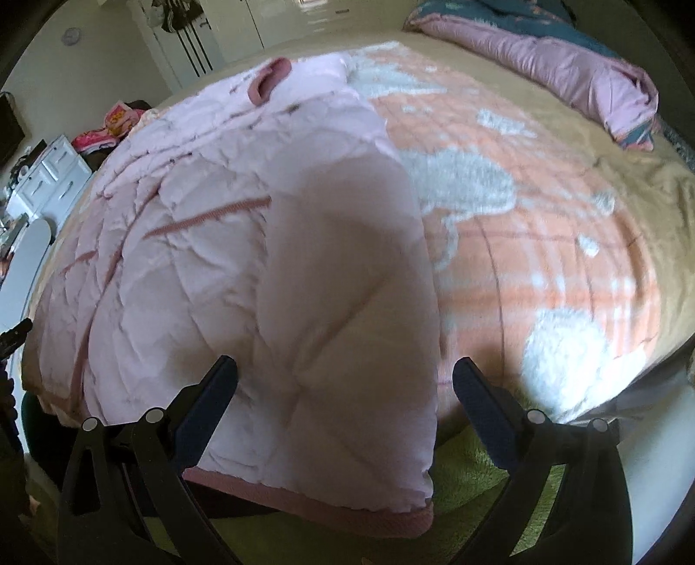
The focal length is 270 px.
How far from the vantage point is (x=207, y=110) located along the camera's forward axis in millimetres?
282

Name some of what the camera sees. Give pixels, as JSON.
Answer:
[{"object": "dark pink hem band", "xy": [348, 513]}]

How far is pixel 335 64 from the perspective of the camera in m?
0.29

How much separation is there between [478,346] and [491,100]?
0.34m

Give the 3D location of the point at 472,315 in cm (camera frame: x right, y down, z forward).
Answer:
(6.5, 1.5, 12.5)

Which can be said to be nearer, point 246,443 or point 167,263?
point 246,443

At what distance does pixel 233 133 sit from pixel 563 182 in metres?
0.36

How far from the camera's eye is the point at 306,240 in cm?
13.4

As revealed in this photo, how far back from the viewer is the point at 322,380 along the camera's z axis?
9.9cm

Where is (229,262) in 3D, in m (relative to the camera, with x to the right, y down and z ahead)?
(-0.066, -0.013, 0.142)

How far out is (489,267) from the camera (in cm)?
13.3

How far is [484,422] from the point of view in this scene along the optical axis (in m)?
0.07

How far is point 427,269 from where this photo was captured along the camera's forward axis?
0.12 meters

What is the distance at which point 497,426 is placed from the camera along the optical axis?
0.218 feet

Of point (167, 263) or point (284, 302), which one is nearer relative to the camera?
point (284, 302)

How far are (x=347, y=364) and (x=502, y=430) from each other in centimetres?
6.2

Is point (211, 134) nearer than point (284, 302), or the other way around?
point (284, 302)

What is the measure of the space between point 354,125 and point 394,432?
0.672 feet
